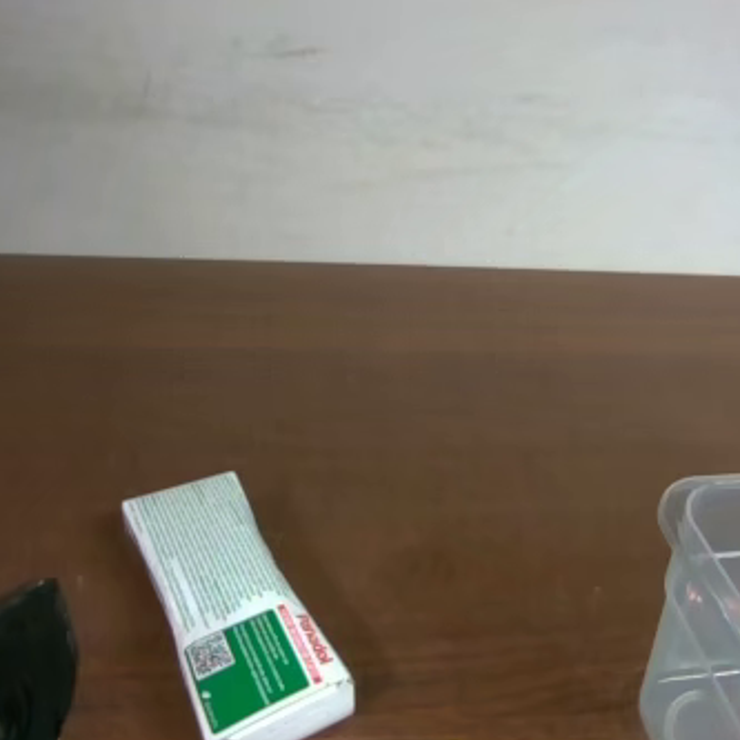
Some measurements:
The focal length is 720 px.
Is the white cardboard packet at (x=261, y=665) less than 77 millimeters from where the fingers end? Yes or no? No.
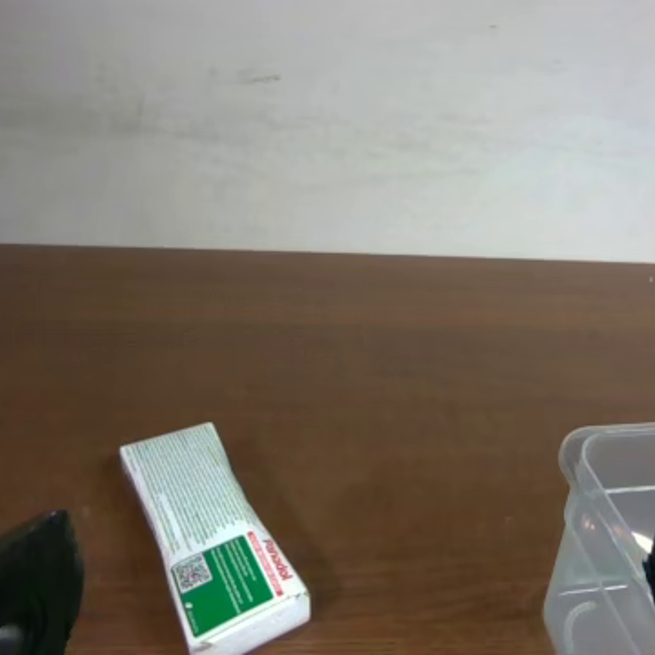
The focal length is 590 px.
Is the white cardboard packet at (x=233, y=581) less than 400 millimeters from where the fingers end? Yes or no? Yes.
